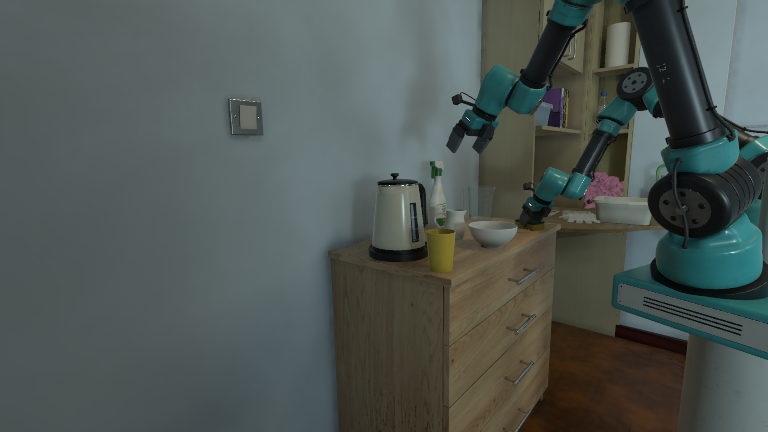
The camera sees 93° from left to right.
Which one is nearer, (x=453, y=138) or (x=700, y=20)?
(x=453, y=138)

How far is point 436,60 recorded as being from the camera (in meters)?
1.516

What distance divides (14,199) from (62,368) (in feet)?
1.063

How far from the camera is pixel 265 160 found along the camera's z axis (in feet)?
3.189

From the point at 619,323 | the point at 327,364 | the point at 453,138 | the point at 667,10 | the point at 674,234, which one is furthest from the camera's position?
the point at 619,323

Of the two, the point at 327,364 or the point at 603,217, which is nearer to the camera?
the point at 327,364

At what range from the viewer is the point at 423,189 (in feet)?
3.759

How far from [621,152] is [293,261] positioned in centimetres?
209.3

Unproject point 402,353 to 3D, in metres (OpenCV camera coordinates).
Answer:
(0.051, 0.383, 1.021)

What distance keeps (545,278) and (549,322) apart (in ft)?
0.760

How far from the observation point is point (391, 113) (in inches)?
52.54

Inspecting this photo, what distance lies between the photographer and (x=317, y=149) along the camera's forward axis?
1.097 m

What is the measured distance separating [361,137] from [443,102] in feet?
1.753

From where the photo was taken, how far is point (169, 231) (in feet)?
2.663

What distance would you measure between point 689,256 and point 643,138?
1624 mm

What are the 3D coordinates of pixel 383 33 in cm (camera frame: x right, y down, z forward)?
(-0.2, -62.9, 126.5)

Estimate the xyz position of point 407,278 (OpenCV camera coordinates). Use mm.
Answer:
(62, 165, 972)

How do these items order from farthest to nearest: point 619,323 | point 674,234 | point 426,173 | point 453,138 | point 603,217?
point 619,323 → point 603,217 → point 426,173 → point 453,138 → point 674,234

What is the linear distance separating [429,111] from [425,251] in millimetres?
710

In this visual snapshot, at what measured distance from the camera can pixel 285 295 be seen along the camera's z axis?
1.058 meters

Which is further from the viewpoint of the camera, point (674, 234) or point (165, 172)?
point (165, 172)

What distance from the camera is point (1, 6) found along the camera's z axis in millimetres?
593

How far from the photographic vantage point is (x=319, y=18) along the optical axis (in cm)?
106.0
